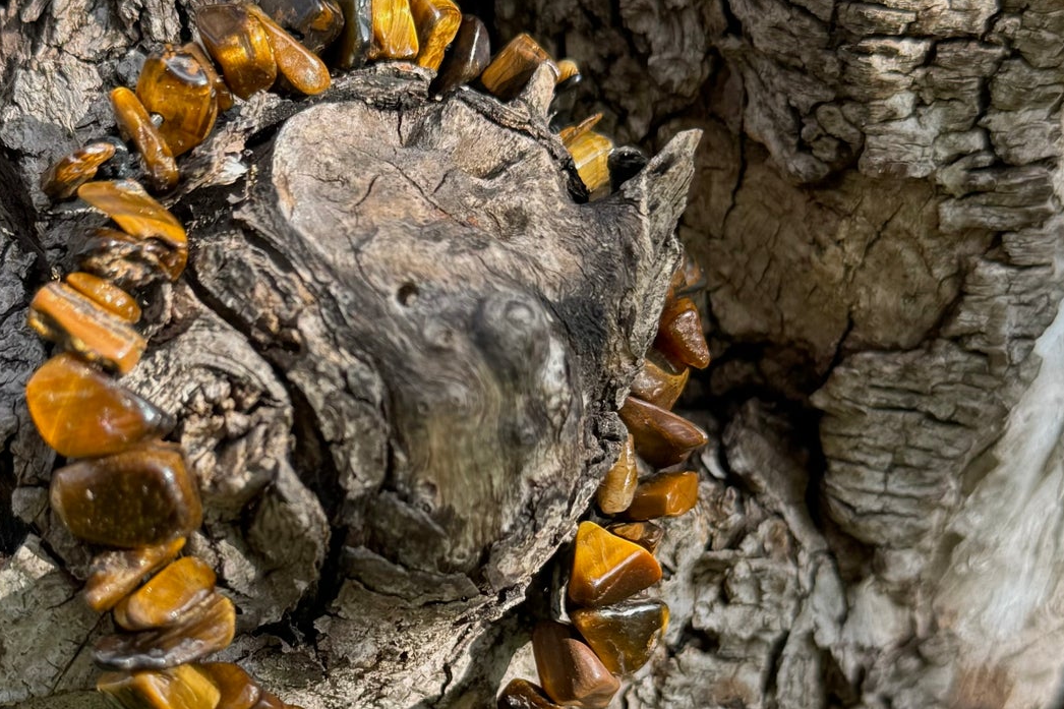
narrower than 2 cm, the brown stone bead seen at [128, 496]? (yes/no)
yes

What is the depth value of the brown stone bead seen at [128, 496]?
Approximately 0.164 m.

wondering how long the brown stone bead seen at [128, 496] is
It's about 0.012 m long.

